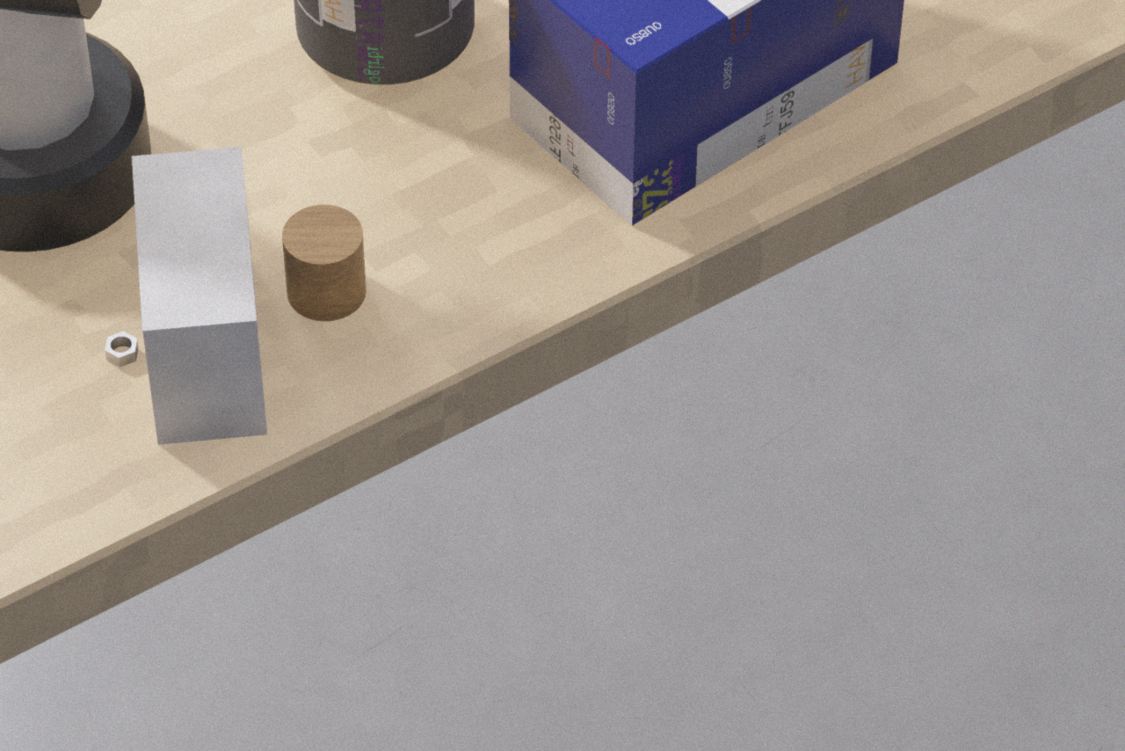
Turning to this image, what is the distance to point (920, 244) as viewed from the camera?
223.0 cm

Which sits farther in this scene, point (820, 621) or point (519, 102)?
point (820, 621)

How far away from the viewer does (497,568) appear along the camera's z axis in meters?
2.065

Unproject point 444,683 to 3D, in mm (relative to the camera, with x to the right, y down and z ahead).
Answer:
(-67, 176, 2012)

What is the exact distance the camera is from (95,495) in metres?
1.097

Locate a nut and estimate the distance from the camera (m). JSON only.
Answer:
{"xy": [119, 342], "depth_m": 1.135}

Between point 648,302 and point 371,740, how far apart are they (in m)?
0.867

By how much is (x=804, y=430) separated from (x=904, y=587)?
129mm

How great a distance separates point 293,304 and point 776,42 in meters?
0.180

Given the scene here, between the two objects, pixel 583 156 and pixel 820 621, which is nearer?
pixel 583 156

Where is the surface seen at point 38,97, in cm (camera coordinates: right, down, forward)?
(-16.8, -8.9, 112.8)

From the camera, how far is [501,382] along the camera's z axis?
1144 millimetres

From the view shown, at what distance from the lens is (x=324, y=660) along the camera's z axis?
2.022 m

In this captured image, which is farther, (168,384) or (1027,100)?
(1027,100)

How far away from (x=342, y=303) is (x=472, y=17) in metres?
0.132

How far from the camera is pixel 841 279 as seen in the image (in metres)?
2.211

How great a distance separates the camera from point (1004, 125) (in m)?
1.214

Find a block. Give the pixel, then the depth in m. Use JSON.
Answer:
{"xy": [198, 295], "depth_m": 1.077}

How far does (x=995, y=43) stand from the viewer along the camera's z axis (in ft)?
4.025
